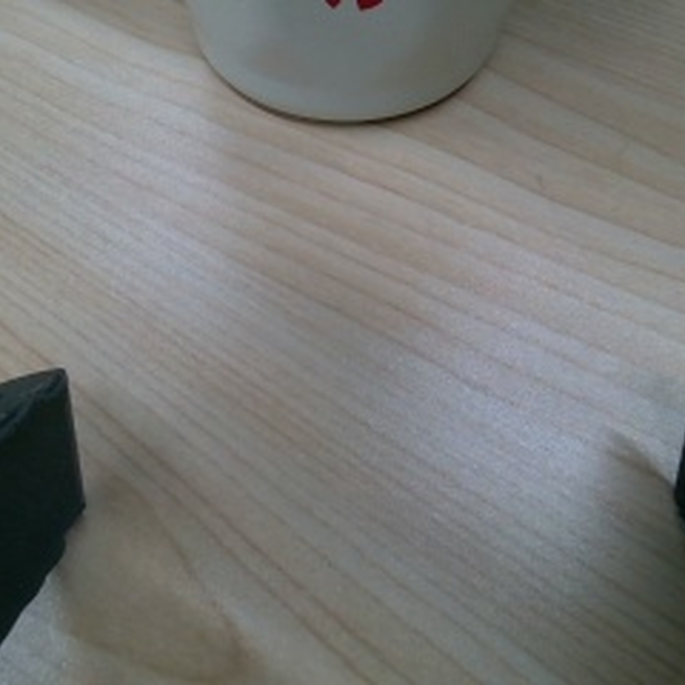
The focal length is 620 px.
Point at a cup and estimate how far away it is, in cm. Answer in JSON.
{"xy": [341, 61], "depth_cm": 11.9}
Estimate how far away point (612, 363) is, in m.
0.108
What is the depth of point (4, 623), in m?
0.064
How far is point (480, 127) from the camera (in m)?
0.133
